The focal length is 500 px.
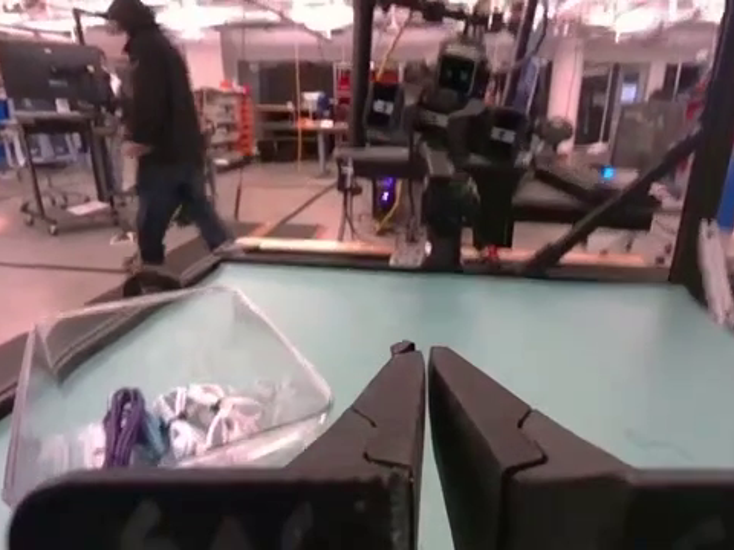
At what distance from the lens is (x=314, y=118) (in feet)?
16.33

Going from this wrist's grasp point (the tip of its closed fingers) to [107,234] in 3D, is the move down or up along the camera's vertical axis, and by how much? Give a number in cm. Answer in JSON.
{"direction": "up", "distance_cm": 32.1}

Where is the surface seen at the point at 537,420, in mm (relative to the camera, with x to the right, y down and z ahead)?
(25, 21, 70)

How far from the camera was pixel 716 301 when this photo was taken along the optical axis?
63.4cm

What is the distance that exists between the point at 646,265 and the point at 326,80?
455.9 cm

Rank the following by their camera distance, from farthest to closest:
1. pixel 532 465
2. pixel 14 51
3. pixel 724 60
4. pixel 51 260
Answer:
1. pixel 14 51
2. pixel 51 260
3. pixel 724 60
4. pixel 532 465

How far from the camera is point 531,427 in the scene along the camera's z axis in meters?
0.07

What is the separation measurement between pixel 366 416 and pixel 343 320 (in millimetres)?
543

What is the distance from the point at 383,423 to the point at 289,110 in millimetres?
5213

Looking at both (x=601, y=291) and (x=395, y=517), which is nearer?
(x=395, y=517)

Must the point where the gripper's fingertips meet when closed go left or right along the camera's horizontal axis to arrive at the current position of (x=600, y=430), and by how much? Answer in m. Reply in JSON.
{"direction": "right", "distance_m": 0.186}

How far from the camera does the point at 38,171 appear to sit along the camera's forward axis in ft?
15.42

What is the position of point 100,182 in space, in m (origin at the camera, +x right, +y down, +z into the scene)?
(-2.410, -0.836, 4.531)

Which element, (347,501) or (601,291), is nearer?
(347,501)

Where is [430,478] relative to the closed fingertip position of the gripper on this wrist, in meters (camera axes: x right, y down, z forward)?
(0.030, 0.119, 0.225)

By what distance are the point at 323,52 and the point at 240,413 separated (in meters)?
4.87

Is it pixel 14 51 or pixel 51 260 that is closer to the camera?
pixel 51 260

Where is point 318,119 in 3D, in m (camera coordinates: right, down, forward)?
(-0.478, -1.552, 4.980)

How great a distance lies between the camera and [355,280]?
2.367ft

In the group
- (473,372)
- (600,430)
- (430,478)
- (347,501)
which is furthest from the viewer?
(600,430)

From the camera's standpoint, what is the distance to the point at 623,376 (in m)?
0.49

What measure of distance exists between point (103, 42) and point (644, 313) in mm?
4922

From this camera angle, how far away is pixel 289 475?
35 millimetres

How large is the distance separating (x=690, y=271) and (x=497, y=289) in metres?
0.30

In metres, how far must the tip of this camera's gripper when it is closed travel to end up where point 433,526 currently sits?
0.23

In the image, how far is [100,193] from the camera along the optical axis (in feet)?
14.95

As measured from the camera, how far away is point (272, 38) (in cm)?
470.2
